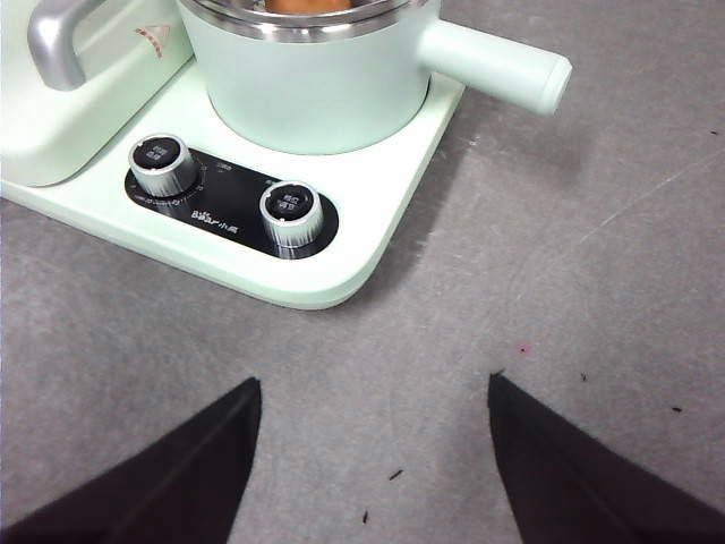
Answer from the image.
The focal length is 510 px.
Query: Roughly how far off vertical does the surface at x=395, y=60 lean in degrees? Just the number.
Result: 2
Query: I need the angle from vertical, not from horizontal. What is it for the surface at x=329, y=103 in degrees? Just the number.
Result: 1
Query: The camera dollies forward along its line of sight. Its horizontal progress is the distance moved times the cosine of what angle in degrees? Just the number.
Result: 59
